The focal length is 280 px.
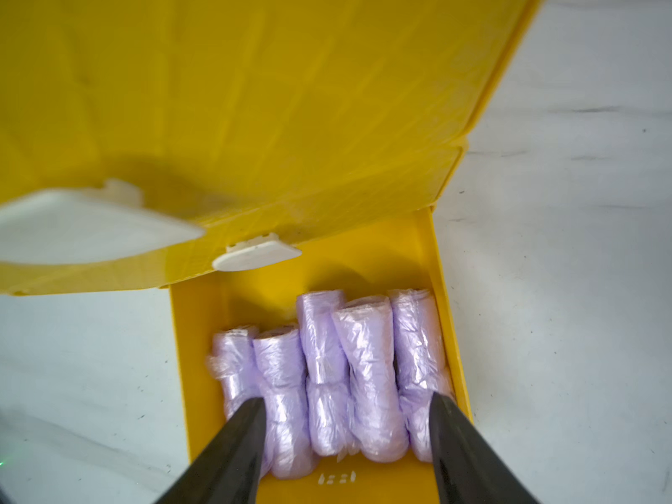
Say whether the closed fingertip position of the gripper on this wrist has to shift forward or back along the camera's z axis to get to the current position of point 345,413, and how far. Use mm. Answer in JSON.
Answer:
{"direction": "forward", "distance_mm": 105}

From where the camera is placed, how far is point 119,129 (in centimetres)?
4.5

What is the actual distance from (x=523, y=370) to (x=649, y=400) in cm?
8.0

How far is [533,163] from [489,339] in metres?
0.133

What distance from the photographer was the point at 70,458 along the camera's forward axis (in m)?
0.282

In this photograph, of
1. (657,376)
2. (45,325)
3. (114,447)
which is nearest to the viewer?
(657,376)

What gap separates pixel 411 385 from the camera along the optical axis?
7.51 inches

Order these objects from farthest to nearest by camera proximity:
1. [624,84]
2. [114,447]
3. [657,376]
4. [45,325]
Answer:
[45,325] → [114,447] → [624,84] → [657,376]

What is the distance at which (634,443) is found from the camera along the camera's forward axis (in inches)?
7.25

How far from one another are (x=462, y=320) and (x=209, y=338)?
204 millimetres

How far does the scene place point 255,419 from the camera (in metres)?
0.077

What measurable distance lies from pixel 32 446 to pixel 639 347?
1.764 ft

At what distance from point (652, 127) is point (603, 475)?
236 mm

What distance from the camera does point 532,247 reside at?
8.24 inches

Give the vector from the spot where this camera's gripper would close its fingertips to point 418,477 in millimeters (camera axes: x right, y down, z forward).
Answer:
(49, 83, 83)

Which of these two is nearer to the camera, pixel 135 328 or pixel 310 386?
pixel 310 386

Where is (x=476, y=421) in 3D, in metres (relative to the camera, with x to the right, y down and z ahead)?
(0.106, 0.118, 0.206)

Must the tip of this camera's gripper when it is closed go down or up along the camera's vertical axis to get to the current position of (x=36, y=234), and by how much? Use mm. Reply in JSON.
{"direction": "up", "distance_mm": 53}

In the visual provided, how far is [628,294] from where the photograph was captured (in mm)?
193

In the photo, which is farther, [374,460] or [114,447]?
[114,447]

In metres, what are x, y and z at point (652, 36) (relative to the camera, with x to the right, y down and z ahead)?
(0.241, -0.153, 0.205)

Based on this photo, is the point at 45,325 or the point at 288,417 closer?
the point at 288,417

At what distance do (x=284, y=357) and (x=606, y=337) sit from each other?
0.232 metres

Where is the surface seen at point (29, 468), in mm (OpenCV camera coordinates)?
(-302, 199, 291)

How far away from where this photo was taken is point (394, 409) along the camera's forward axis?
18.8cm

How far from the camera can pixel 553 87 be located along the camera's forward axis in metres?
0.217

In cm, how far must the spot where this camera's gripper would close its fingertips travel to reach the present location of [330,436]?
12.2
